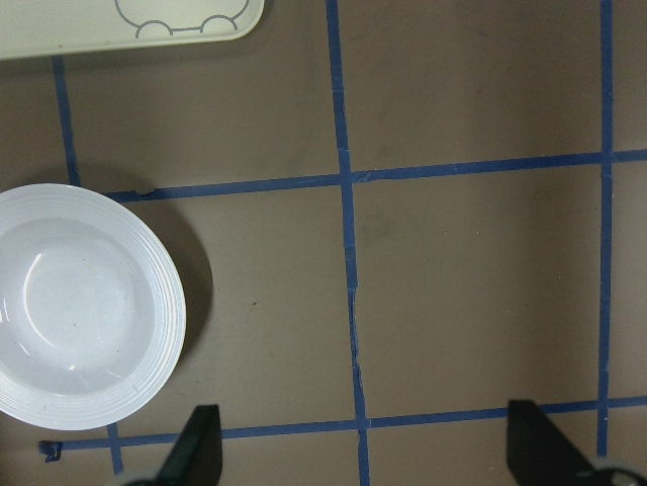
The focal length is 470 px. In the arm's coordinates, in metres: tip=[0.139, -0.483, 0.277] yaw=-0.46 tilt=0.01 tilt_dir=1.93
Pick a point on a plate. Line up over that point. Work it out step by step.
Plate: pixel (93, 314)
Going straight down, the gripper lands at: (341, 278)
Gap right in the image ≈ -0.233 m
Gap up in the image ≈ -0.028 m
Image right, in the arm's axes = (cos(yaw), sin(yaw)) = (cos(-0.46), sin(-0.46)) = (0.896, -0.444)
Image up, in the arm's axes = (-sin(yaw), cos(yaw)) = (0.444, 0.896)
Move = gap right × image right + gap up × image up = -0.233 × (0.896, -0.444) + (-0.028) × (0.444, 0.896) = (-0.221, 0.078) m
New position = tip + move = (0.139, -0.483) + (-0.221, 0.078) = (-0.082, -0.405) m
Distance to move = √((-0.221)² + 0.078²) = 0.234 m
Lined up already (within 0.02 m)? 0.234 ≥ 0.02, so no
